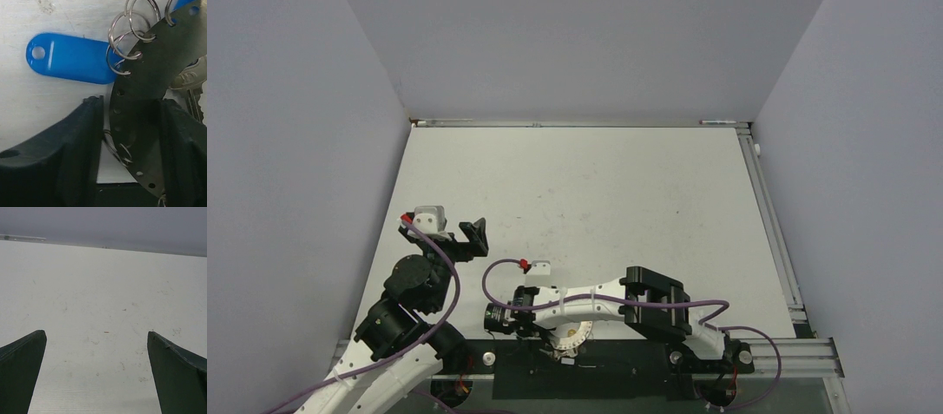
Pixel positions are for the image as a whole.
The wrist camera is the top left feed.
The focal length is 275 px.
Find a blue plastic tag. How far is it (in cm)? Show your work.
Position in the image: (69, 57)
Endpoints: (26, 50), (106, 63)
Size in the image = √((106 - 26)² + (63 - 50)²) = 81 px
Physical size ≈ 4.1 cm
Distance = focal length · physical size / size in the image = 275 · 4.1 / 81 = 13.9 cm
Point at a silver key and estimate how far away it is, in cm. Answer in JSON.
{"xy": [192, 84], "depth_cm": 14.4}
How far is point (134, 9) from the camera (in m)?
0.136
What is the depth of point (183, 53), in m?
0.136
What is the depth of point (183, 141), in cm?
8.4
